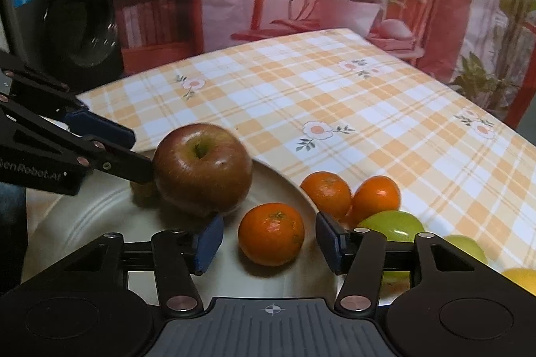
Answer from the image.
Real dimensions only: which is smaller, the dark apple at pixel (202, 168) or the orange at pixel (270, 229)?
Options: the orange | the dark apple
the orange
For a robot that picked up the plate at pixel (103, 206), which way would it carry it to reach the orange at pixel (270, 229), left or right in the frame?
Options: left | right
right
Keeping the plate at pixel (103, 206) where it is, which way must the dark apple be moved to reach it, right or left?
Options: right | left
left
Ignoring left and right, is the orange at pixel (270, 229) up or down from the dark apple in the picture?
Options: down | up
down
